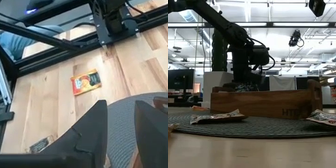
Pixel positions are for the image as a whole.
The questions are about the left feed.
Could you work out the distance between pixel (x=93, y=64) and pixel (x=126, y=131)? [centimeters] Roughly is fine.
about 25 centimeters
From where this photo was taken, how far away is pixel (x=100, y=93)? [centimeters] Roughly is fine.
about 54 centimeters
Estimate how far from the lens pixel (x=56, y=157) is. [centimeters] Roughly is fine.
about 4 centimeters
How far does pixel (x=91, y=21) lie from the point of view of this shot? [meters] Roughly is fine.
about 0.80 meters
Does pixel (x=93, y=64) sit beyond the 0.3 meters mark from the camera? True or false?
true
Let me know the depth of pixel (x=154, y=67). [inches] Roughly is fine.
about 21 inches
